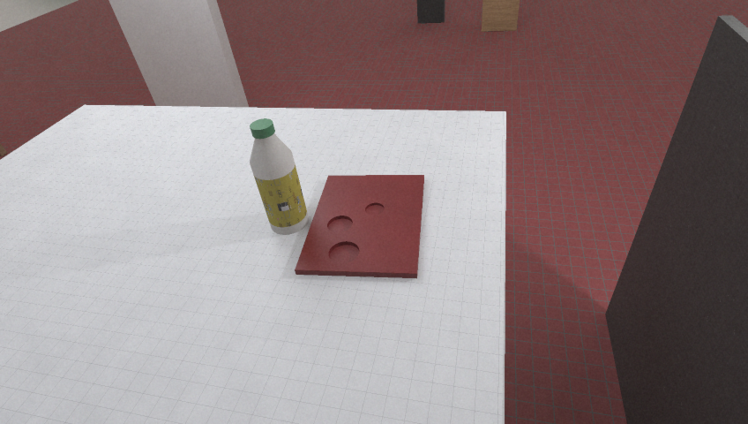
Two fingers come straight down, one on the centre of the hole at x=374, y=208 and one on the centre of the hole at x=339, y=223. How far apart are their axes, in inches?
2.3
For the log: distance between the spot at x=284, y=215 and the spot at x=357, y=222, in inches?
4.2
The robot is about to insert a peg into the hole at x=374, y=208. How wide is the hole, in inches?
1.1
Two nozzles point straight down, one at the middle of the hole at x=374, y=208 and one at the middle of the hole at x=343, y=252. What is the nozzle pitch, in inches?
3.8
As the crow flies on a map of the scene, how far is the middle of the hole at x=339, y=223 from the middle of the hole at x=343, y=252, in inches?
2.4
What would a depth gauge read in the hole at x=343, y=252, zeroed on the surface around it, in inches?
0.3
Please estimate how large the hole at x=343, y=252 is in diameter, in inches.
1.7
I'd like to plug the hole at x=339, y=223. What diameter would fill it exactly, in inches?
1.5
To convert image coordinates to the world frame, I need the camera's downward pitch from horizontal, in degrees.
39
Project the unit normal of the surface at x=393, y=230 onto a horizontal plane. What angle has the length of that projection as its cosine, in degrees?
90
